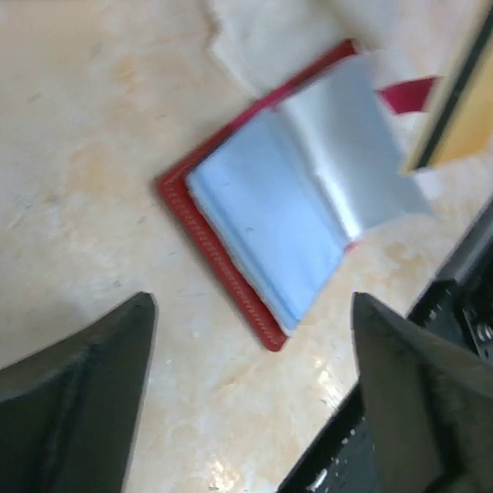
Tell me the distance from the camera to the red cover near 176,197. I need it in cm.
It's about 19.1 cm away.
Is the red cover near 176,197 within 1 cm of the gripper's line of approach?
no
